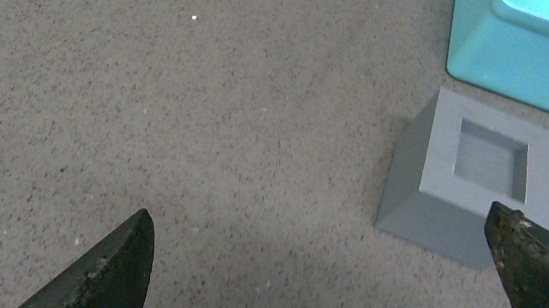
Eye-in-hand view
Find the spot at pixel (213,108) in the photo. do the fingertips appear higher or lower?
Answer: Lower
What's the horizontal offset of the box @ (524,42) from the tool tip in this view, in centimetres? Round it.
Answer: Right 20 cm
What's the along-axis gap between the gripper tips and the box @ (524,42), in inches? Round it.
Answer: 10 in
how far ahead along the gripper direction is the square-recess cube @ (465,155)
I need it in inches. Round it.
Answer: 6 in
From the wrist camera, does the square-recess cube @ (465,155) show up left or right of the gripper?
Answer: Right
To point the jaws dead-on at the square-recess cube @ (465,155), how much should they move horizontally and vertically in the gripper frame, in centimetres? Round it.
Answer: Right 12 cm and down 8 cm
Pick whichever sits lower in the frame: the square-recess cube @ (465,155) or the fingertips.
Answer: The fingertips
